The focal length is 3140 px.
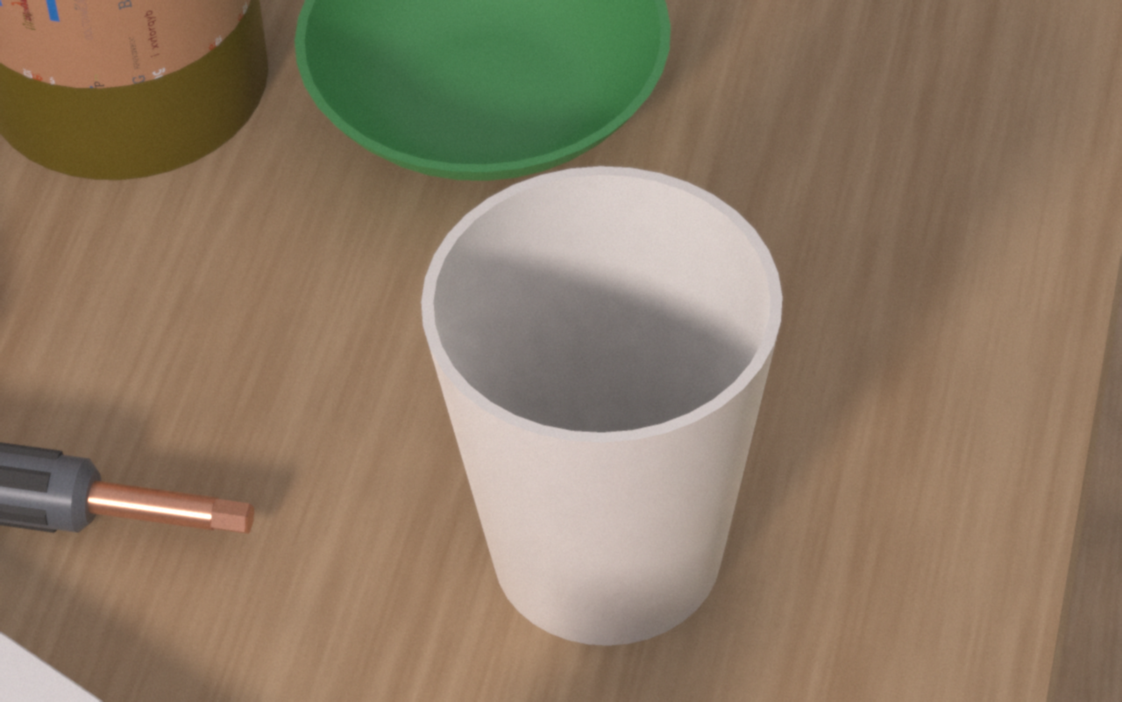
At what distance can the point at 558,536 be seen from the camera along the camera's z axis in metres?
0.790

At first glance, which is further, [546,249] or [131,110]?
[131,110]

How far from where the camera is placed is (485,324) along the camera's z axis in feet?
2.675

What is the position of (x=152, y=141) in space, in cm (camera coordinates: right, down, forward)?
(-12.2, -6.2, 93.8)

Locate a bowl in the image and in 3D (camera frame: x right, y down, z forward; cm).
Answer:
[480,77], at (-2.5, -8.4, 96.7)

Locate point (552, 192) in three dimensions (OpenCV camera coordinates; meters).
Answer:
(-0.002, -0.040, 0.803)

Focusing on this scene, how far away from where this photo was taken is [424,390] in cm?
89.4

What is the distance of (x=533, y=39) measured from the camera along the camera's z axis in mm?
976

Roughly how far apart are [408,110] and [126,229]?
0.094 metres

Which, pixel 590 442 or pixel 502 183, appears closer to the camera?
pixel 590 442

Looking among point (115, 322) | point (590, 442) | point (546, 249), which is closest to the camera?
point (590, 442)

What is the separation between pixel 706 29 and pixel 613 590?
0.783 feet

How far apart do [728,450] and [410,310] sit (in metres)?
0.164

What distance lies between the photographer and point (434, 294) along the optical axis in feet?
2.552

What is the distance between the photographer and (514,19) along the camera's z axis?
98.1 cm

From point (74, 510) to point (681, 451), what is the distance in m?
0.186

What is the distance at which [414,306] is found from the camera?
2.999 feet

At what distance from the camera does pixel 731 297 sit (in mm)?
805
